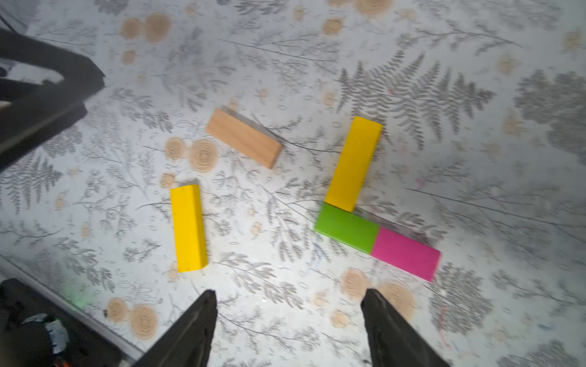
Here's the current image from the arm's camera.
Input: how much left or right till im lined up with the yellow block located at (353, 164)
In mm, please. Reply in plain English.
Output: To be in line with the yellow block located at (353, 164), the fingertips should slide 64 millimetres to the right.
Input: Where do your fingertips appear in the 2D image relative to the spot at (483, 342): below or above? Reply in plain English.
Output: In the 2D image, the fingertips are above the spot at (483, 342).
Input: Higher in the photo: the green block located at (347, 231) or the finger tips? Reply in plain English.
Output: The green block located at (347, 231) is higher in the photo.
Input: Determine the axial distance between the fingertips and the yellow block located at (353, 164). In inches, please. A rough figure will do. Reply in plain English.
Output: In the pointing direction, the distance still to close between the jaws and the yellow block located at (353, 164) is 5 inches.
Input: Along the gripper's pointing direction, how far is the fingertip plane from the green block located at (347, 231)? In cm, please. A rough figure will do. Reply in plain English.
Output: Only counting the approach direction, the green block located at (347, 231) is forward of the fingertip plane by 10 centimetres.
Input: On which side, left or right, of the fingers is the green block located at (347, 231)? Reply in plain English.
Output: From the hand's current position, the green block located at (347, 231) is to the right.
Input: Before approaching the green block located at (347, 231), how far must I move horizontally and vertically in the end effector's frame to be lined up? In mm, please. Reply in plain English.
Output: In the end effector's frame, pointing the fingers straight at the green block located at (347, 231) calls for a shift of 57 millimetres to the right and 46 millimetres down.
